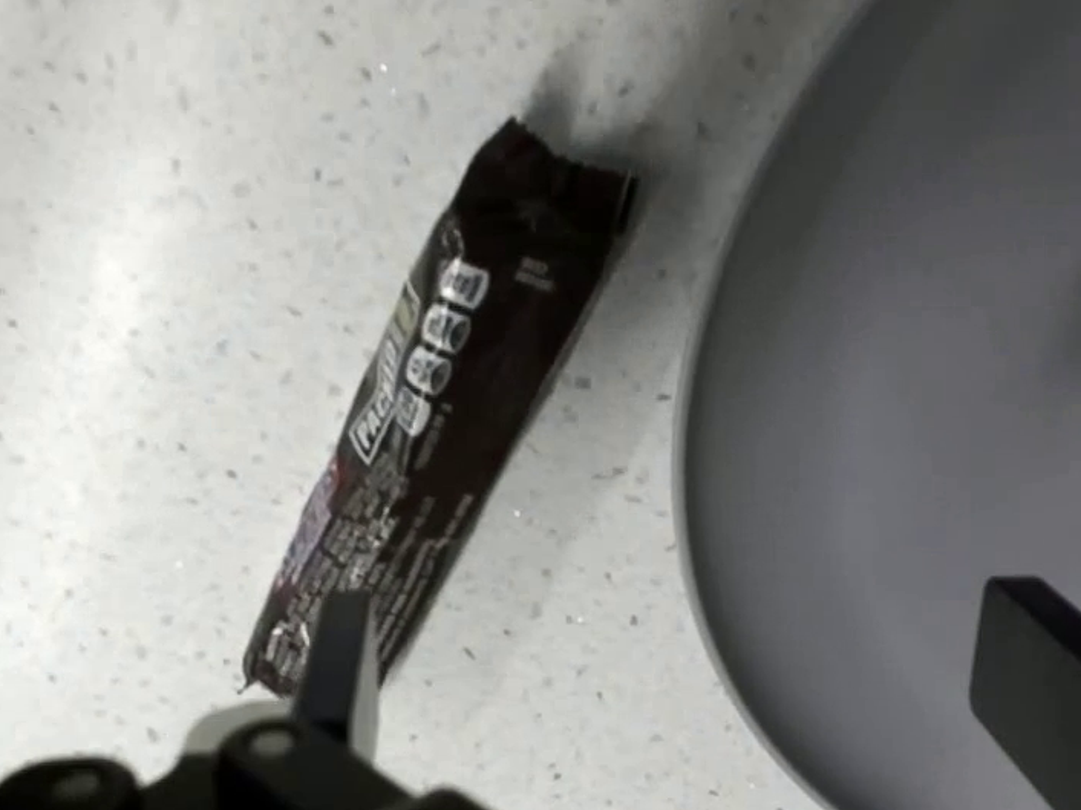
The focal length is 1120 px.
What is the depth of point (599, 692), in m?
0.27
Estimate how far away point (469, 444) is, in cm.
20.6
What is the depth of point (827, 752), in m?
0.26
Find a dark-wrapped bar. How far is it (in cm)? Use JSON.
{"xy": [447, 409], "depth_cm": 20.1}
